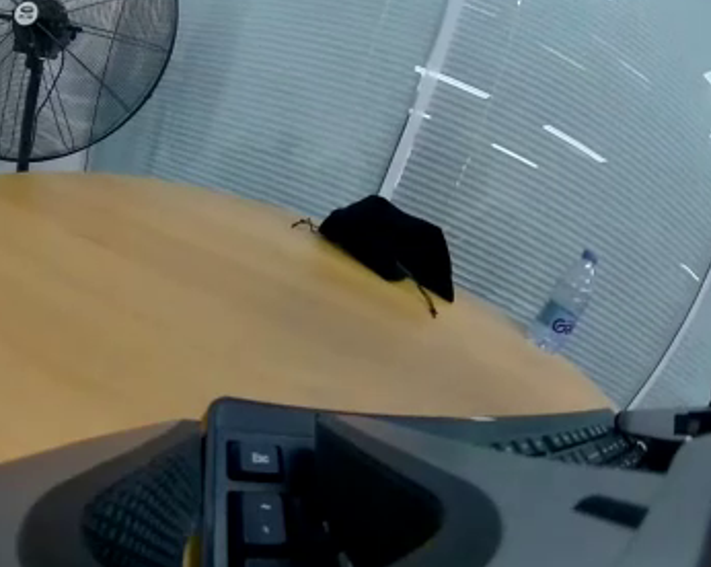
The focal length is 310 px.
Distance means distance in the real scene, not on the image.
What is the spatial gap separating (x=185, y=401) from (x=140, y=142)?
102.2 cm

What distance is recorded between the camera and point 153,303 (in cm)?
17.0

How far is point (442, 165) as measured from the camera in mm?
781

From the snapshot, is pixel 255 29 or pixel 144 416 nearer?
pixel 144 416

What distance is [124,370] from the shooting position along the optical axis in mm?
116

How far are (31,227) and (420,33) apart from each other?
2.933 feet

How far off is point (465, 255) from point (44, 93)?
4.024ft

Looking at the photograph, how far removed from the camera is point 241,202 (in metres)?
0.571

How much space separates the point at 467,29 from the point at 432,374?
2.759ft

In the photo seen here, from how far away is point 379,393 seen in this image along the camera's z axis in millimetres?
208

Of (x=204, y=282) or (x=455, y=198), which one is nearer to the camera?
(x=204, y=282)

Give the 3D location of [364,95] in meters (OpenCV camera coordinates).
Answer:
(0.045, -0.473, 0.731)

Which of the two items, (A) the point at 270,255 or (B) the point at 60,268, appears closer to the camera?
(B) the point at 60,268

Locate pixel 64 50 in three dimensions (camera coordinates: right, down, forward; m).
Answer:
(-0.696, -0.625, 0.441)

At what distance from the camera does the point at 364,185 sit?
0.800 metres

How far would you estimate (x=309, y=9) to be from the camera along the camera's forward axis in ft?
2.165

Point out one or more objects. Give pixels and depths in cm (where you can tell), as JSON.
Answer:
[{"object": "cord", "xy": [430, 300]}, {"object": "standing fan", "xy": [38, 25], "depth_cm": 33.3}]

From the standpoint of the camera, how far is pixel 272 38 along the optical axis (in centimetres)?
68.5
